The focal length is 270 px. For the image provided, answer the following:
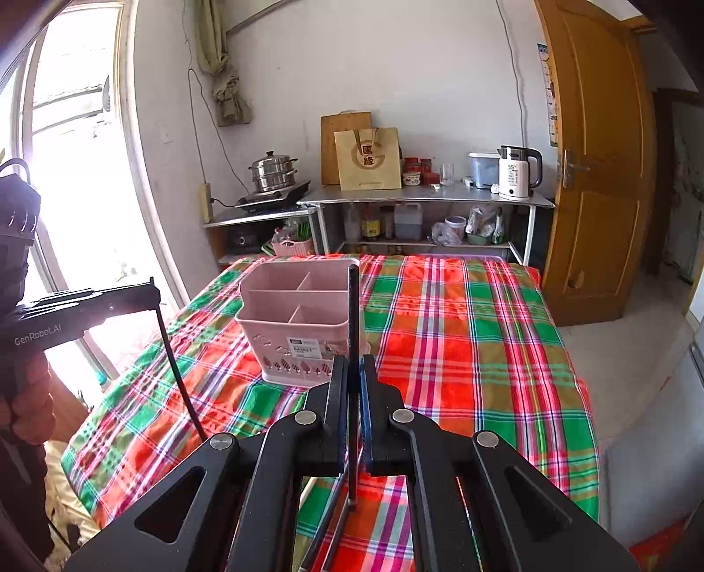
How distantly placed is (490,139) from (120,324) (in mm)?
3067

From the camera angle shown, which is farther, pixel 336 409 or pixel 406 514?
pixel 406 514

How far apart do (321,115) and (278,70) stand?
0.458 metres

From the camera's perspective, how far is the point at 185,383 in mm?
354

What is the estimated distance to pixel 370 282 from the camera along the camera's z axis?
546mm

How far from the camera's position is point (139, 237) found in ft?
3.753

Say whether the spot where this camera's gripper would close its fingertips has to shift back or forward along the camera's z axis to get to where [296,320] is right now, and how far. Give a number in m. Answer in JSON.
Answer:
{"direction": "forward", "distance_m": 0.191}

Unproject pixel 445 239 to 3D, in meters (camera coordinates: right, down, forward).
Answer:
(0.530, -0.309, 1.415)

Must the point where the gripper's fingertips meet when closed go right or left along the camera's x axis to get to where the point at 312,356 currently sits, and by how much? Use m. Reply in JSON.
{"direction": "left", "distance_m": 0.045}

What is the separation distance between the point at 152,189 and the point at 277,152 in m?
0.829

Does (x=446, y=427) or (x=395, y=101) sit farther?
(x=395, y=101)

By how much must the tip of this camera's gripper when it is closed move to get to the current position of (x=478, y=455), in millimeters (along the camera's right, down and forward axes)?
(34, 8, -70)

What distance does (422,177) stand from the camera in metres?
1.322

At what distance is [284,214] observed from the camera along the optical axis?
1223 mm

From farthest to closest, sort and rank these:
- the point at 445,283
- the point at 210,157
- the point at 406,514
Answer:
the point at 210,157 → the point at 445,283 → the point at 406,514

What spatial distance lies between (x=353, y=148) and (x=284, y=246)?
1.988 feet

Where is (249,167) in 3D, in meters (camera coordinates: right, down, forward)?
(-0.583, -0.741, 1.375)

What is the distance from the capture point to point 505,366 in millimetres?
316

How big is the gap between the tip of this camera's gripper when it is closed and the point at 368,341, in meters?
0.279

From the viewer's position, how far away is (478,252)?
1.386 m

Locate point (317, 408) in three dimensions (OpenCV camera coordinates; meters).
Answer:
(-0.011, 0.039, 0.086)

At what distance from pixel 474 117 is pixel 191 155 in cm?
159.1

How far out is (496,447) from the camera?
2.40 inches

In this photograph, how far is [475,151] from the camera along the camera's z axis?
1243 millimetres

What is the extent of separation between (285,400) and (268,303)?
128 millimetres

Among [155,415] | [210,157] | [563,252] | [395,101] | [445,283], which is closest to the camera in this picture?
[155,415]

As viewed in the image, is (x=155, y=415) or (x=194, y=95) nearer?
(x=155, y=415)
